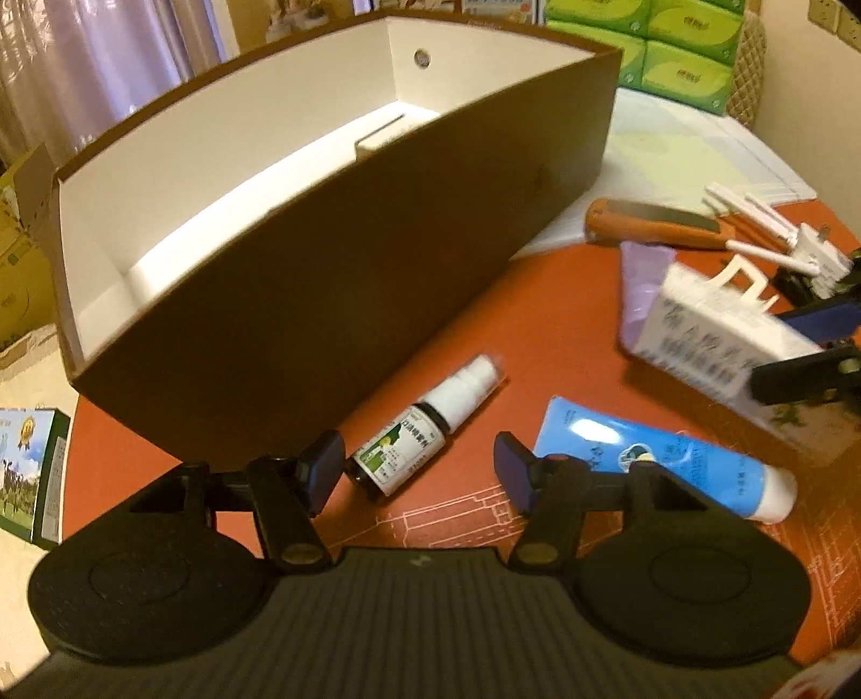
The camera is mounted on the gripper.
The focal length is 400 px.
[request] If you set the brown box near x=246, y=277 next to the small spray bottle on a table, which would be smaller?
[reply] small spray bottle
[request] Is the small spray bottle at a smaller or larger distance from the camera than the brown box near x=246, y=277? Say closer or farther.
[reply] farther
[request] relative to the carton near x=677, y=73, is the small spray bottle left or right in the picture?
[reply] left
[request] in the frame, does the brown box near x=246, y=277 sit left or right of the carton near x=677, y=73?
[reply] left
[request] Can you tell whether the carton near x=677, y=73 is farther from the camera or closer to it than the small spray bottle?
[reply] farther
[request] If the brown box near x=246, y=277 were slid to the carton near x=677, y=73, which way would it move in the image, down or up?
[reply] up
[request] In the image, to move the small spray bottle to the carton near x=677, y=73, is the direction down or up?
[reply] up
